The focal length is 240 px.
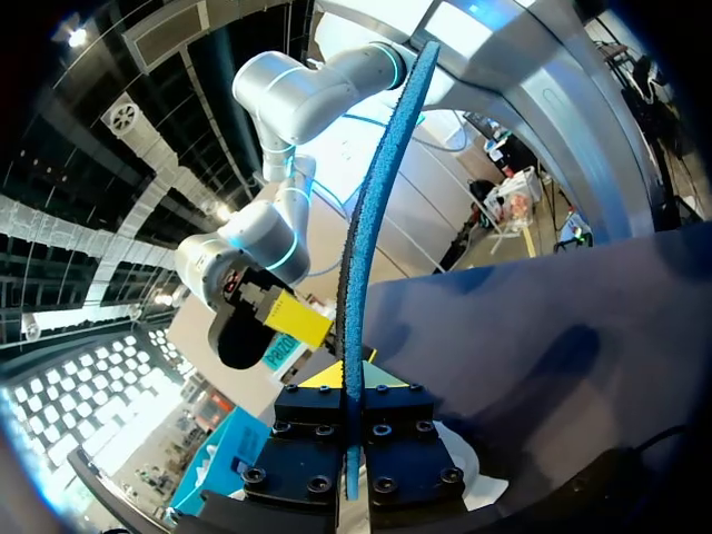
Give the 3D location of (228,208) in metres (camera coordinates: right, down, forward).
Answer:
(-3.460, -1.764, 5.654)

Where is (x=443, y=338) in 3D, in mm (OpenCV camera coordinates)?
(142, 106, 348)

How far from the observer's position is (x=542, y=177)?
62.44 inches

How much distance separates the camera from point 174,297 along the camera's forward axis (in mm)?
5208

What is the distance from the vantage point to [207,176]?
454.4 centimetres

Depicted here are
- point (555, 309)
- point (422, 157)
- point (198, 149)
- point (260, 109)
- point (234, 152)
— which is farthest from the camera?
point (234, 152)

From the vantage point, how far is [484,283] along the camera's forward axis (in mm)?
357

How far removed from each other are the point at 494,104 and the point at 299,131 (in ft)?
1.40

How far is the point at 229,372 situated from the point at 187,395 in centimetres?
213.8

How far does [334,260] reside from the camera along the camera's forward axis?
2133 millimetres

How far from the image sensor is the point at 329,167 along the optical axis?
5.834ft

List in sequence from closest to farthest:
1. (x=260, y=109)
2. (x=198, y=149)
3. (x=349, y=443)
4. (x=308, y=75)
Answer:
(x=349, y=443) < (x=308, y=75) < (x=260, y=109) < (x=198, y=149)

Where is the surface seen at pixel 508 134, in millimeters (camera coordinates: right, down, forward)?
(1460, -1310, 1576)

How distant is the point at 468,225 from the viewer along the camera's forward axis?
2423mm

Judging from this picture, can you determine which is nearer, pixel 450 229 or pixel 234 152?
pixel 450 229

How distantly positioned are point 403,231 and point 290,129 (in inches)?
78.22

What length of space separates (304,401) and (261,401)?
273.8cm

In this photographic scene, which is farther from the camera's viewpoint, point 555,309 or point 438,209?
point 438,209

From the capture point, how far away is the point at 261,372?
87.32 inches

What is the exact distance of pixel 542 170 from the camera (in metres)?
1.56

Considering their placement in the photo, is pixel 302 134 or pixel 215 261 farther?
pixel 302 134

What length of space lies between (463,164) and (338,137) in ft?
5.41

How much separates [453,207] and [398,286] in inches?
83.11
